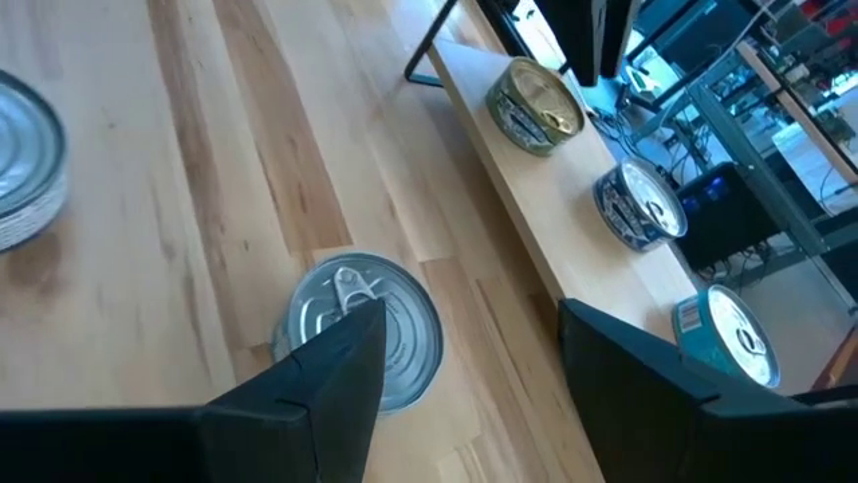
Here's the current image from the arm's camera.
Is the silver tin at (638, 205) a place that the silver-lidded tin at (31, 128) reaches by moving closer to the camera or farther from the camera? farther
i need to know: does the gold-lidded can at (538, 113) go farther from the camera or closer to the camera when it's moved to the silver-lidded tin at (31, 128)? closer
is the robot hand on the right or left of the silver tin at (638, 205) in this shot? left
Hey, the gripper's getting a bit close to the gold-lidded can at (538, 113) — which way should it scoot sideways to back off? left
